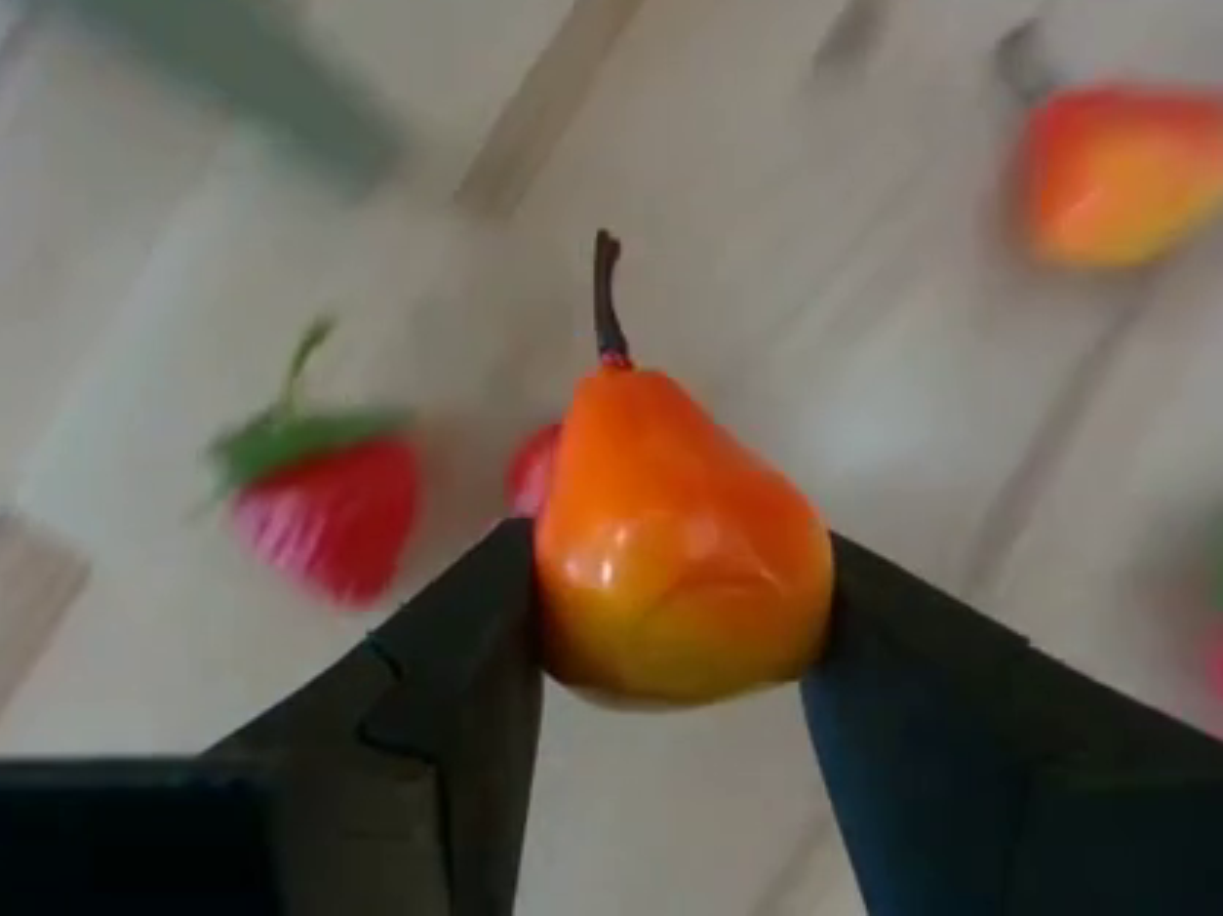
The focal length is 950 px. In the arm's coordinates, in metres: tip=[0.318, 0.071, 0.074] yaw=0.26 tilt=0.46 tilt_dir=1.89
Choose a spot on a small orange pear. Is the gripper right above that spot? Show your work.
Small orange pear: at (680, 557)
Spot straight below the gripper: (669, 562)
Offset right in the image ~ -0.001 m
Offset up in the image ~ 0.001 m
Image right, in the arm's axes = (cos(yaw), sin(yaw)) = (cos(0.26), sin(0.26)) = (0.966, 0.257)
Image up, in the arm's axes = (-sin(yaw), cos(yaw)) = (-0.257, 0.966)
Move = offset right * image right + offset up * image up = -0.001 * (0.966, 0.257) + 0.001 * (-0.257, 0.966) = (-0.001, 0.001) m
Target = tip + move = (0.318, 0.071) + (-0.001, 0.001) = (0.317, 0.072) m
Distance to move = sqrt((-0.001)**2 + 0.001**2) = 0.001 m
Lined up (within 0.02 m)? 0.001 < 0.02, so yes
